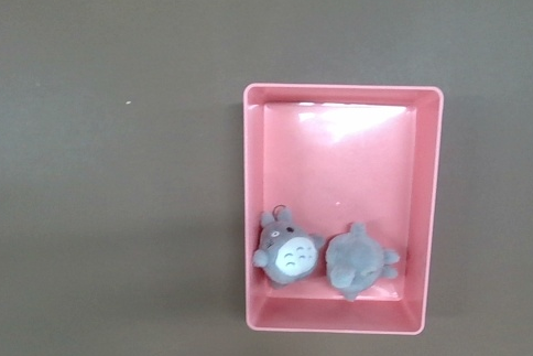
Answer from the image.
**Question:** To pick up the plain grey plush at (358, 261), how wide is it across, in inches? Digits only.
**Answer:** 3.5

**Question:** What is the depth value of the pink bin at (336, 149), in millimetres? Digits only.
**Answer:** 625

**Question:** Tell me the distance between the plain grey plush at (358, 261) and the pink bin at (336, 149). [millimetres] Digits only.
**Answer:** 169

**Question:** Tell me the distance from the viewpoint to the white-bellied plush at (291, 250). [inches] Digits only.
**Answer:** 23.2

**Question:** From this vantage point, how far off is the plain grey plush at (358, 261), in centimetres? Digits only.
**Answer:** 59.0

